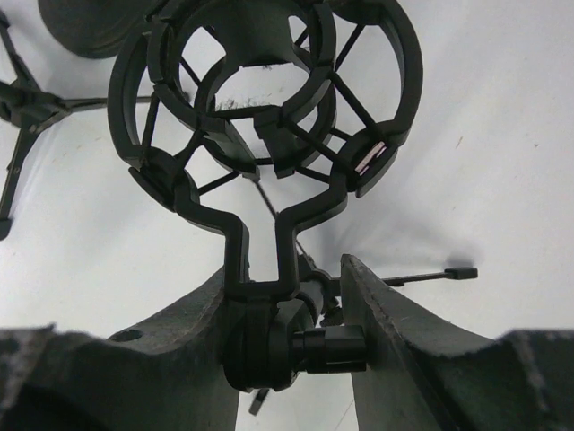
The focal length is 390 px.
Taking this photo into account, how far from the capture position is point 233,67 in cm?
13.6

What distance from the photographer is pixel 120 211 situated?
1.102 ft

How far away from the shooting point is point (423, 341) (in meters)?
0.065

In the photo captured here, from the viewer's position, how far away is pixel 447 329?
0.254 feet

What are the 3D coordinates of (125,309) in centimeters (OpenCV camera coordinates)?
(-13.8, 8.0, 33.0)

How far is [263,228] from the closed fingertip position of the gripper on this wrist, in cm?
16.8

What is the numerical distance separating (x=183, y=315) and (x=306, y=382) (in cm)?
24.5

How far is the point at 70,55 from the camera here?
353 mm

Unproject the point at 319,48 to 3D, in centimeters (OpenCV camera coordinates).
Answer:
(0.9, -4.4, 10.2)

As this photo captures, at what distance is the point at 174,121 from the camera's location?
0.333m

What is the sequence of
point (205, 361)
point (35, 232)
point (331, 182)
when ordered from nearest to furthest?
point (205, 361)
point (331, 182)
point (35, 232)

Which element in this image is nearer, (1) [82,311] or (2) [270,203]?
(2) [270,203]

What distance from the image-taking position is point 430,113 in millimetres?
301

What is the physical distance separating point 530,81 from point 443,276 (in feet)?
0.539

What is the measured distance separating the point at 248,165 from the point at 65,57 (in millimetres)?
320

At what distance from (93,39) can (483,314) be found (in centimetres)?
39.2

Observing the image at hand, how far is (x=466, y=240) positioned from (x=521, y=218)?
43 millimetres

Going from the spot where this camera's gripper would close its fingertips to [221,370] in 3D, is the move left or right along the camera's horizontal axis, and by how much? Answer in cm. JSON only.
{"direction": "left", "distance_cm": 1.8}

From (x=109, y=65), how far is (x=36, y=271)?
0.639ft

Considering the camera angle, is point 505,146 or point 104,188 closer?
point 505,146

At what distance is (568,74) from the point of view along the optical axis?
0.286 metres

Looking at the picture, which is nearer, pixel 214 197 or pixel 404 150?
pixel 404 150

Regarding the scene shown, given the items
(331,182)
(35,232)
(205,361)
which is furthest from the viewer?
(35,232)

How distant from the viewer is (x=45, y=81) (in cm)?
35.5

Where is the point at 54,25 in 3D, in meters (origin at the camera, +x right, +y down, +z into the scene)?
(-0.205, -0.167, 0.343)

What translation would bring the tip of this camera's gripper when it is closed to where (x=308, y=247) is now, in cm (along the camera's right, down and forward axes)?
(1.4, 0.8, 15.9)

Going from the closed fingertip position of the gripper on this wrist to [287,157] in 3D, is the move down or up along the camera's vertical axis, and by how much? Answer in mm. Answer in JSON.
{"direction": "up", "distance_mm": 36}
